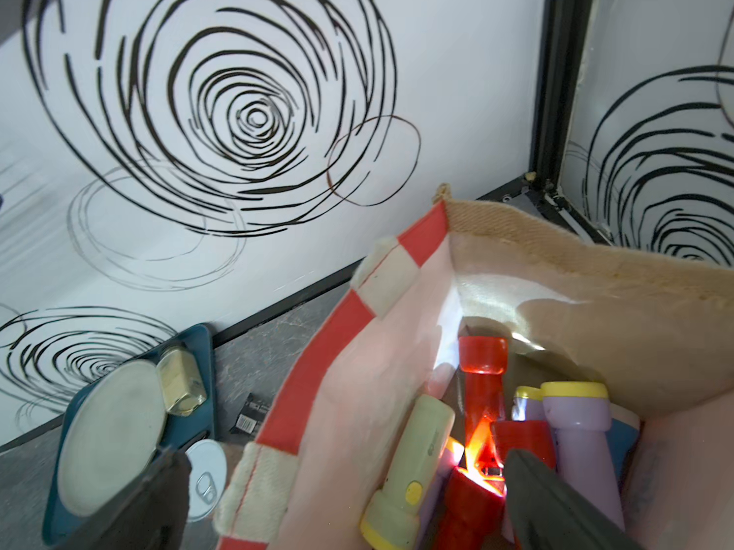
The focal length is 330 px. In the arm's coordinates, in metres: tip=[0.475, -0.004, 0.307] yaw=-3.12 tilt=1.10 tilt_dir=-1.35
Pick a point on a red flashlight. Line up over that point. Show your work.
Red flashlight: at (471, 499)
Spot straight below the gripper: (450, 505)
Error right in the image ≈ 0.019 m
Error up in the image ≈ 0.004 m
Image right, in the arm's axes = (cos(yaw), sin(yaw)) = (cos(-3.12), sin(-3.12)) = (-1.000, -0.022)
Image up, in the arm's axes = (-sin(yaw), cos(yaw)) = (0.022, -1.000)
Move = error right · image right + error up · image up = 0.019 · (-1.000, -0.022) + 0.004 · (0.022, -1.000) = (-0.019, -0.004) m
Goal = tip + move = (0.475, -0.004) + (-0.019, -0.004) = (0.456, -0.008) m
Distance to move = √((-0.019)² + (-0.004)²) = 0.019 m
Lined up before moving (within 0.02 m)? 0.019 < 0.02, so yes
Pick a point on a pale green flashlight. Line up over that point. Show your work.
Pale green flashlight: at (389, 521)
Spot straight below the gripper: (450, 505)
Error right in the image ≈ -0.046 m
Error up in the image ≈ -0.012 m
Image right, in the arm's axes = (cos(yaw), sin(yaw)) = (cos(-3.12), sin(-3.12)) = (-1.000, -0.022)
Image up, in the arm's axes = (-sin(yaw), cos(yaw)) = (0.022, -1.000)
Move = error right · image right + error up · image up = -0.046 · (-1.000, -0.022) + (-0.012) · (0.022, -1.000) = (0.046, 0.013) m
Goal = tip + move = (0.475, -0.004) + (0.046, 0.013) = (0.521, 0.009) m
Distance to move = √(0.046² + 0.013²) = 0.048 m
Lined up before moving (within 0.02 m)? 0.048 ≥ 0.02, so no
